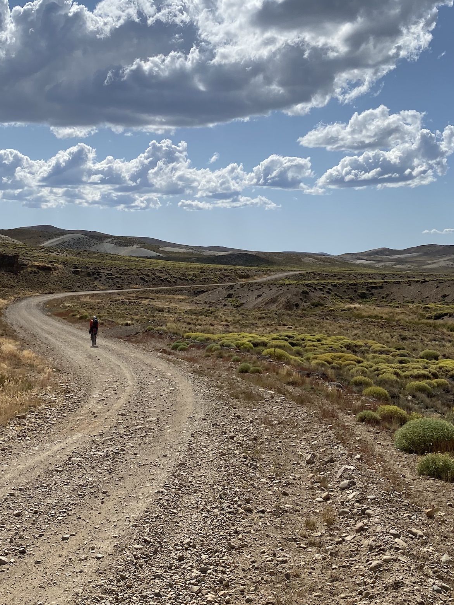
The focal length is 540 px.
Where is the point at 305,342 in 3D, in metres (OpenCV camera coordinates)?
(5.32, 2.65, 38.54)

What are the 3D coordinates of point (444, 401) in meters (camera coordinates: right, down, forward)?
(8.70, 3.91, 23.23)

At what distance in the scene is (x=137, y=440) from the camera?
49.1 ft

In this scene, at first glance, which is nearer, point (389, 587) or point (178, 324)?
point (389, 587)

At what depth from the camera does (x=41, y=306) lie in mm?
61602

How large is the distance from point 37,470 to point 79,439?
105 inches

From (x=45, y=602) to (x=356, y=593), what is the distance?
417cm

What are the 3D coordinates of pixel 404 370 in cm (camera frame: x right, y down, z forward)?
(897, 339, 2911)

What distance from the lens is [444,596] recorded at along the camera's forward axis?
7881 millimetres

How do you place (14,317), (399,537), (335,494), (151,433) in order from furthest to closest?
(14,317) > (151,433) > (335,494) > (399,537)

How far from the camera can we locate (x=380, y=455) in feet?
46.1

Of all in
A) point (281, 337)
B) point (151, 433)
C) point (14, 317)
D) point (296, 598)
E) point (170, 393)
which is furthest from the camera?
point (14, 317)

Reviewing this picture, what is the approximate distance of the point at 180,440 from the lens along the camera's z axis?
15.1 metres

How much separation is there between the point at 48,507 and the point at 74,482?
1.39 metres

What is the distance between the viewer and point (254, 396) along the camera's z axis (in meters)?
20.8

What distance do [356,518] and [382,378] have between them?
624 inches

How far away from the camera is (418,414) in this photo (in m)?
18.4

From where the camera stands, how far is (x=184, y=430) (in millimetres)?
16045

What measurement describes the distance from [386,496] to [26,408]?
38.3ft

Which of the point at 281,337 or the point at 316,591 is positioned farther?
the point at 281,337

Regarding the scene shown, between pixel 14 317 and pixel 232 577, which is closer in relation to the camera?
pixel 232 577

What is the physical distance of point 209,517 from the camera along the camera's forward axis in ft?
33.6

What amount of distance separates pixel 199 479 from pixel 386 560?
458 cm
